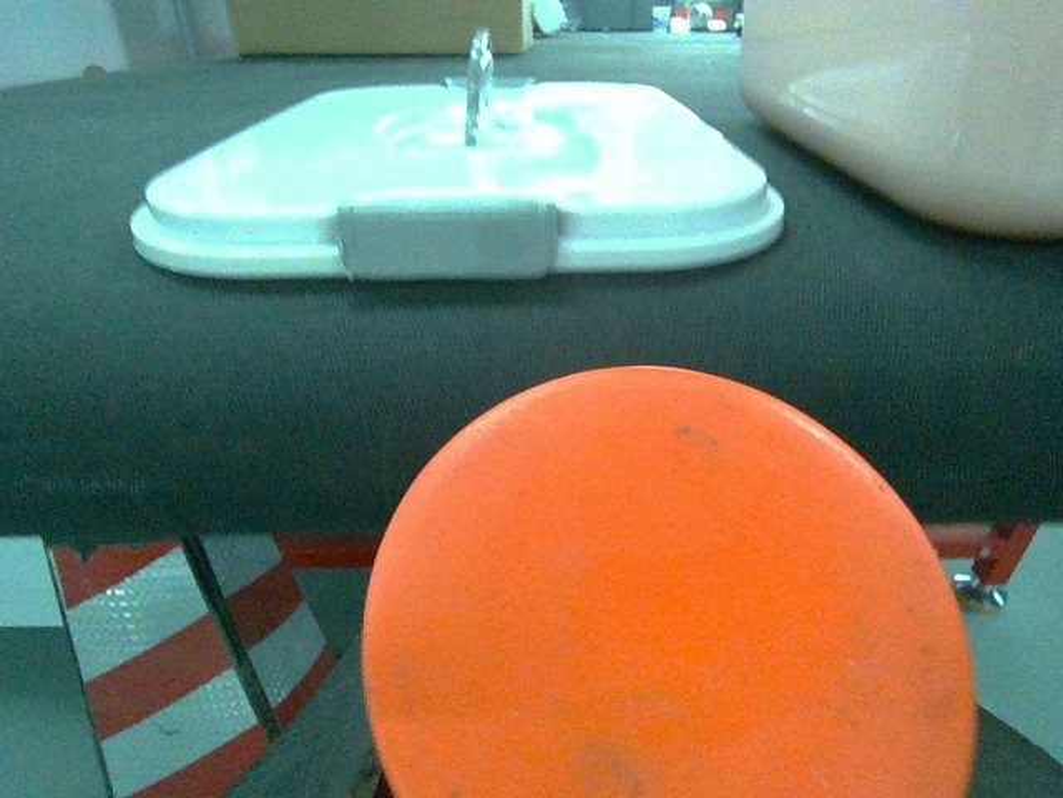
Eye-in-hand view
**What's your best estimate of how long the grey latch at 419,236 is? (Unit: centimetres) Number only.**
6.4

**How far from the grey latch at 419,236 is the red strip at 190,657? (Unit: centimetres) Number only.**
56.0

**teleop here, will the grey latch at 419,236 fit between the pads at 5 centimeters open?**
yes

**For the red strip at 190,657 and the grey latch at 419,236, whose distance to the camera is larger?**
red strip

